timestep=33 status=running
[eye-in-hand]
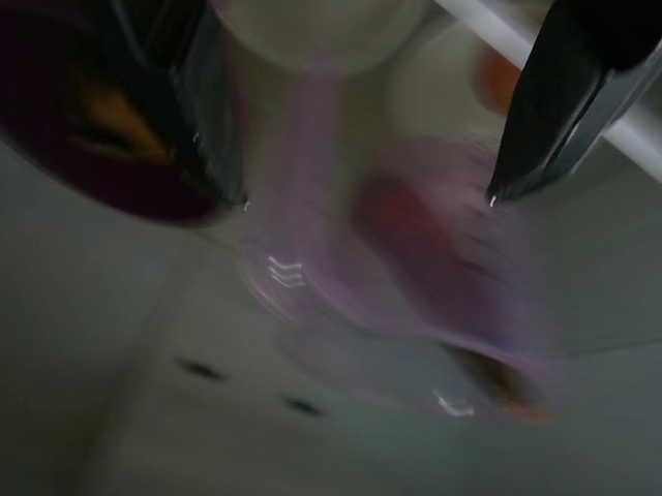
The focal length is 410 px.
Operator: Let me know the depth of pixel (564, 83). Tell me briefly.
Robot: Along the camera's viewing axis, pixel (564, 83) is 7.2 centimetres out.
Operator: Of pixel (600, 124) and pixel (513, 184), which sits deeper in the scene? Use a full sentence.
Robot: From the camera's viewpoint, the farther of pixel (600, 124) and pixel (513, 184) is pixel (513, 184).
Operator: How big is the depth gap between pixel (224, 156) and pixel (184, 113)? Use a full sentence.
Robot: Along the viewing axis, pixel (224, 156) lies beyond pixel (184, 113) by 2.3 centimetres.
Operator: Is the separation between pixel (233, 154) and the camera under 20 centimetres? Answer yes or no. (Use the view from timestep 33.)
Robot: yes
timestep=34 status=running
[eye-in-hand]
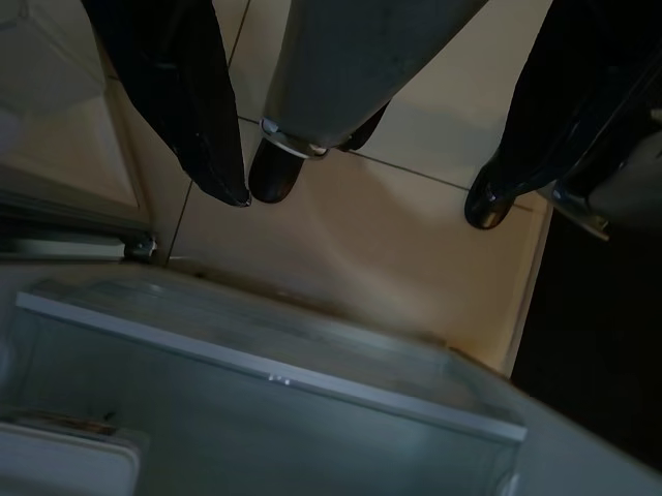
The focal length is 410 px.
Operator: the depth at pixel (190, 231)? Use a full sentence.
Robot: Relative to the camera, pixel (190, 231) sits at a depth of 61.0 centimetres.
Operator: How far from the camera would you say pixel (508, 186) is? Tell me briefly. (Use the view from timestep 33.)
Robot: By my estimate, pixel (508, 186) is 9.9 centimetres from the camera.
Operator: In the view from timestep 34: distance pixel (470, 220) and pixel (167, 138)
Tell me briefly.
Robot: The straight-line distance between pixel (470, 220) and pixel (167, 138) is 61.5 centimetres.
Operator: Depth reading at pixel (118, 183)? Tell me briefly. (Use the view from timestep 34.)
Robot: From the lens, pixel (118, 183) is about 50.7 centimetres away.
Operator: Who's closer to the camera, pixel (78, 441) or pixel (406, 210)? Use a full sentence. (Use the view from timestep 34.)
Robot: Between pixel (78, 441) and pixel (406, 210), the one that comes first in depth is pixel (78, 441).
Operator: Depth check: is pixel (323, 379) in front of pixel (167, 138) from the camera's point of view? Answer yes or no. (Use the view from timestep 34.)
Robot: no
